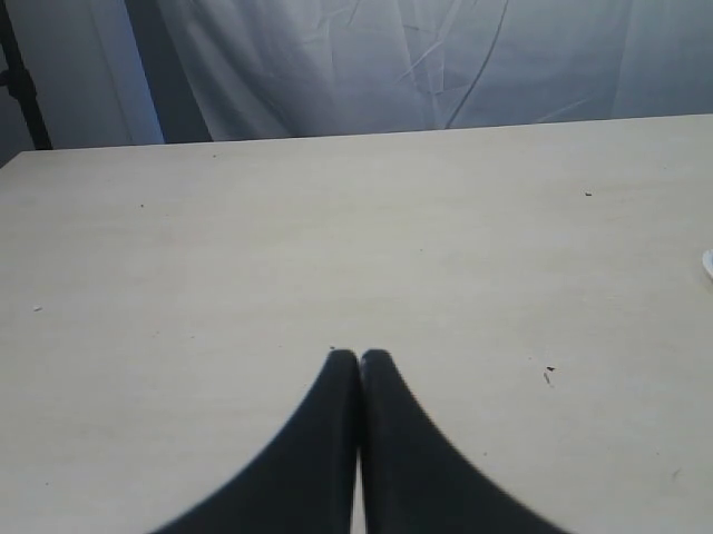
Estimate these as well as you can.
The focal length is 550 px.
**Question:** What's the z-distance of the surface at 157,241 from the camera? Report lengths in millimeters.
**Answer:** Approximately 494 mm.

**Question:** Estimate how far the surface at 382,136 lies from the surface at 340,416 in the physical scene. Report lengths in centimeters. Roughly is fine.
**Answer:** Approximately 60 cm.

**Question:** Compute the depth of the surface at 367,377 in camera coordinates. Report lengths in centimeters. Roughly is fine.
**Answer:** Approximately 10 cm.

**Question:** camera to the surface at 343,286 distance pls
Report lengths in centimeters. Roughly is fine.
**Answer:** Approximately 42 cm.

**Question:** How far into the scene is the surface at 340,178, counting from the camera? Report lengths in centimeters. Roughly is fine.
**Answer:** Approximately 58 cm.

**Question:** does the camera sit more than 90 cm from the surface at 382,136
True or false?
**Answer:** False.

